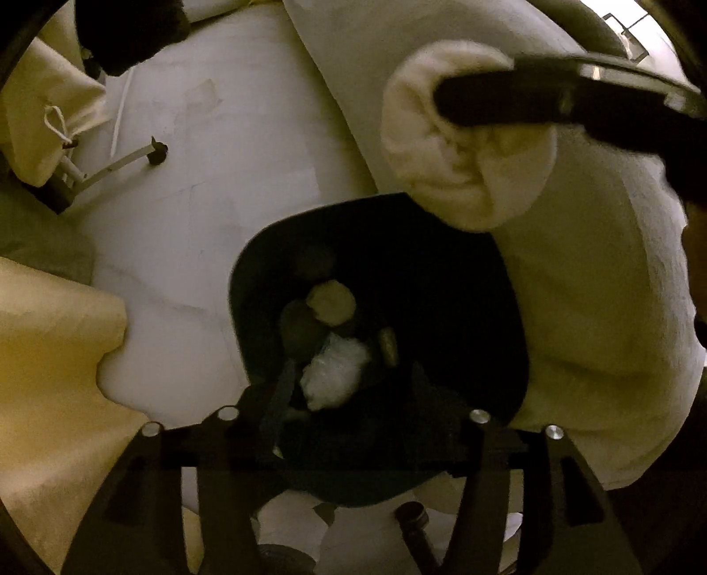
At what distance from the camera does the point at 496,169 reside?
6.9cm

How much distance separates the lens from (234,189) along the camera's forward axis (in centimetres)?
45.2

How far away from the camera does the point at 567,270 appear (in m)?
0.159

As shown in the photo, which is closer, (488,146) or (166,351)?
(488,146)

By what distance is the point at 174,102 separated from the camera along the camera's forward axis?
0.448 meters

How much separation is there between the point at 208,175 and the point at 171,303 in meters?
0.254

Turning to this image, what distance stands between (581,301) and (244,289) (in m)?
0.256

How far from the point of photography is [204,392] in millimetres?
391

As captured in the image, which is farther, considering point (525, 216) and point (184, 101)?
point (184, 101)

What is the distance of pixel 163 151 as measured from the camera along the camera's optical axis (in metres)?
0.411

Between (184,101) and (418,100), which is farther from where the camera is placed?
(184,101)

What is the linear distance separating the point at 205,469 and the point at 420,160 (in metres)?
0.110

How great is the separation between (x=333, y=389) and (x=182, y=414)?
0.910ft

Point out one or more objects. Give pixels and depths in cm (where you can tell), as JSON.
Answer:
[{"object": "pale bed", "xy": [597, 288]}, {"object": "black trash bin", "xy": [248, 283], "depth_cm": 19.2}]

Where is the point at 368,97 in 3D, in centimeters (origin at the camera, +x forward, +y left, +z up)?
(33.0, -2.7, 29.1)

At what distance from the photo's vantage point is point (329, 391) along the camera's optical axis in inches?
14.94

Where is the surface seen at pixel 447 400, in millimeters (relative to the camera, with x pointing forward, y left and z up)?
(91, -36, -40)

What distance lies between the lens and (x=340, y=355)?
0.411 metres
